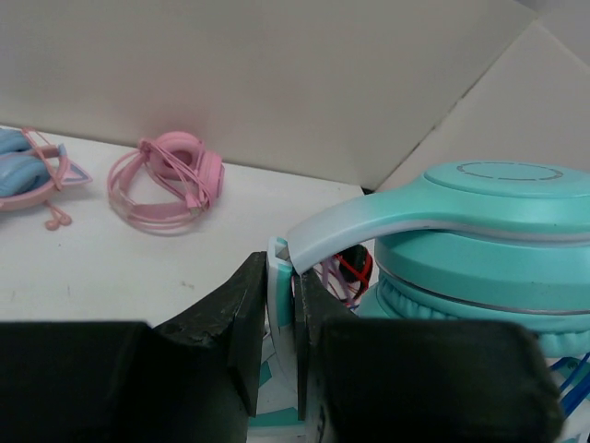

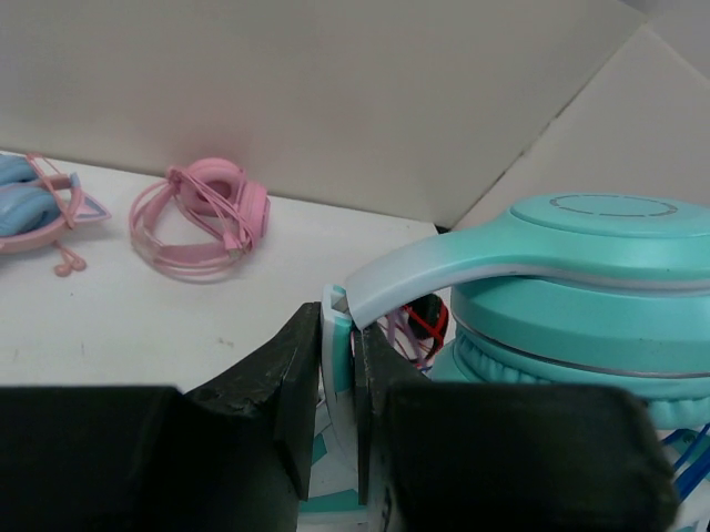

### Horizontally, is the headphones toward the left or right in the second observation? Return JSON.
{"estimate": "left"}

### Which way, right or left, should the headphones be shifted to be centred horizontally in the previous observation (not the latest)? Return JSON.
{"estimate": "right"}

